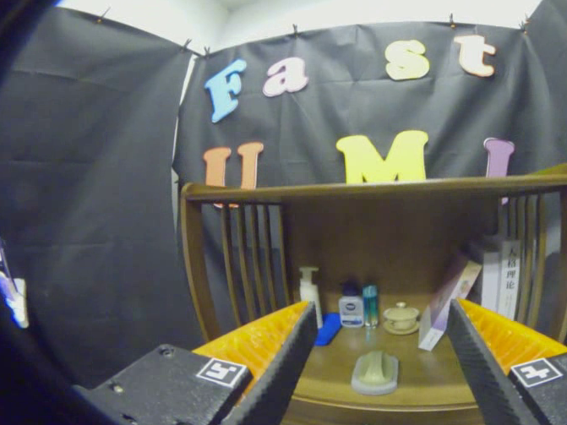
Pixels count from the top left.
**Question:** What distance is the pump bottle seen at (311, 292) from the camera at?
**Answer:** 624 mm

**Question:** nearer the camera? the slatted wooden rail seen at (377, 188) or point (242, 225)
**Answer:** the slatted wooden rail seen at (377, 188)

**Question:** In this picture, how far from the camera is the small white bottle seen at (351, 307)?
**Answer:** 614 mm

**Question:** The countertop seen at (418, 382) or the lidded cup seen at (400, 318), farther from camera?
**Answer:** the lidded cup

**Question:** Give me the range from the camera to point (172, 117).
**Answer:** 1287 mm

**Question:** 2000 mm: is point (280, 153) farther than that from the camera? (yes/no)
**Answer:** no

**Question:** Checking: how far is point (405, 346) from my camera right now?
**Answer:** 473 mm

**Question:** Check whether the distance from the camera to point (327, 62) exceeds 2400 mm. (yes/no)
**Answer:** no

